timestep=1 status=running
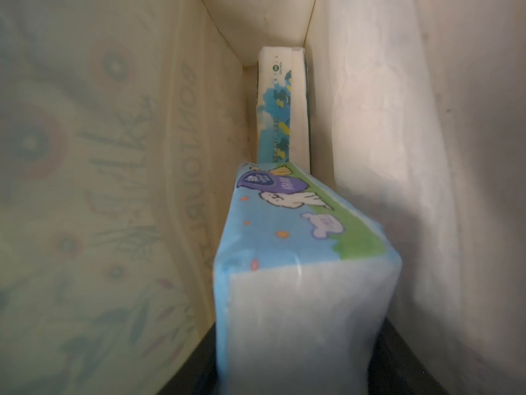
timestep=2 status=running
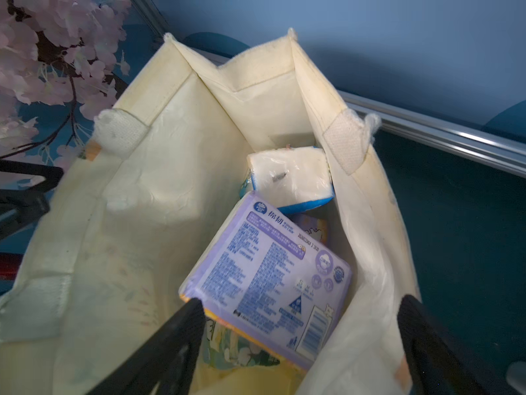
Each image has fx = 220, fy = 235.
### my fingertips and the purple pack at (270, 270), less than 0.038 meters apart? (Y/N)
N

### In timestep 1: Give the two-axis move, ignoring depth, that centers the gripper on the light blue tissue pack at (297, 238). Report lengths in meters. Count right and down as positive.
(-0.004, -0.047)

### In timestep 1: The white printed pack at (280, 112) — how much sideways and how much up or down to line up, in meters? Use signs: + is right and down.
(-0.019, -0.057)

